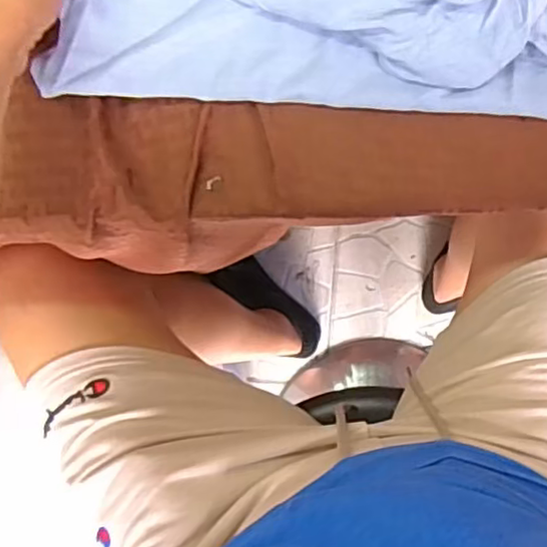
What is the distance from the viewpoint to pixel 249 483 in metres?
0.505

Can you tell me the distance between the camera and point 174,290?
0.769m

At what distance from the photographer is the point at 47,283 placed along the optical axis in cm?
63.8

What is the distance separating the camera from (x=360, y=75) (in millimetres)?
445

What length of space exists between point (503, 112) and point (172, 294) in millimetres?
452

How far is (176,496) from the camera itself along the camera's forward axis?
0.506 meters

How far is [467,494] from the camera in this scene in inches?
13.30

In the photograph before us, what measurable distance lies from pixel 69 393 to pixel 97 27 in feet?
1.008

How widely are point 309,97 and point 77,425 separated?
0.345m

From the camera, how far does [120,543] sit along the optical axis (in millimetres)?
531

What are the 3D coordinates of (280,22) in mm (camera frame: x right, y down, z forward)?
(10, -176, 451)

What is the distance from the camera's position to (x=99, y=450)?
0.566m

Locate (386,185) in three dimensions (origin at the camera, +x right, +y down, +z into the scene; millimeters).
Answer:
(87, -65, 456)

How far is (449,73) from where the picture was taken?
422mm

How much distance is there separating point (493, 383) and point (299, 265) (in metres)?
0.607

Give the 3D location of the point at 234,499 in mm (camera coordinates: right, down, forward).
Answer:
(-23, 173, 500)

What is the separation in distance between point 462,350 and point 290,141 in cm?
24.3

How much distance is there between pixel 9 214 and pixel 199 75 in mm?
158
